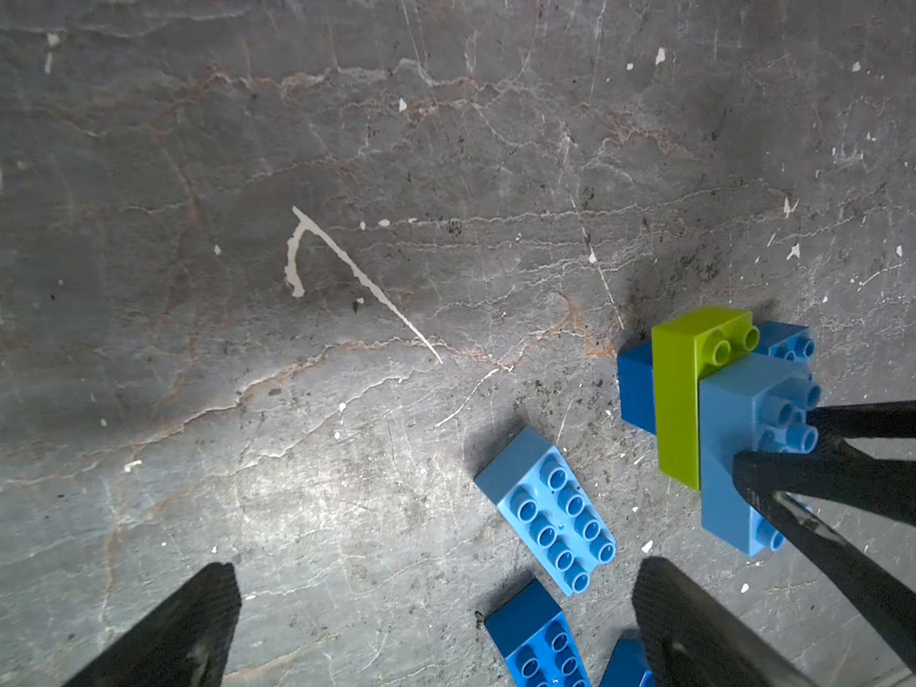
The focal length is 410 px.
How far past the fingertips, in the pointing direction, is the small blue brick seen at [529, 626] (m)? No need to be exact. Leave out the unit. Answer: 0.05
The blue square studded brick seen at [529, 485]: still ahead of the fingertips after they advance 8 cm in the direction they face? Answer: No
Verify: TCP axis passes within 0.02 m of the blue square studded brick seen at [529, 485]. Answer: No
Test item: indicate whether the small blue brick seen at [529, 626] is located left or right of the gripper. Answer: right
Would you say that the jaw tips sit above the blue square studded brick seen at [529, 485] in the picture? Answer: No
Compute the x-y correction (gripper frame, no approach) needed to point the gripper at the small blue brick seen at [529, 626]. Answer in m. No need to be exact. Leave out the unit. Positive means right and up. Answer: (0.04, -0.09)
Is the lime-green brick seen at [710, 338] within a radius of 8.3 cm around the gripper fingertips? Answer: No
